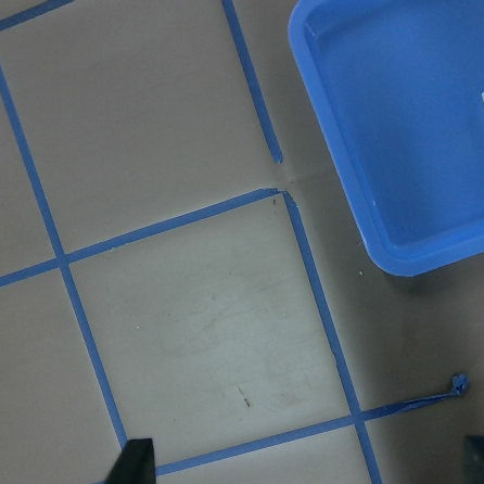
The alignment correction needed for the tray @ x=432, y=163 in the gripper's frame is 135 mm right and 114 mm up.
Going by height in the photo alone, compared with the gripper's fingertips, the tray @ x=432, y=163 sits higher.
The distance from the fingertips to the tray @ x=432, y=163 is 370 mm.
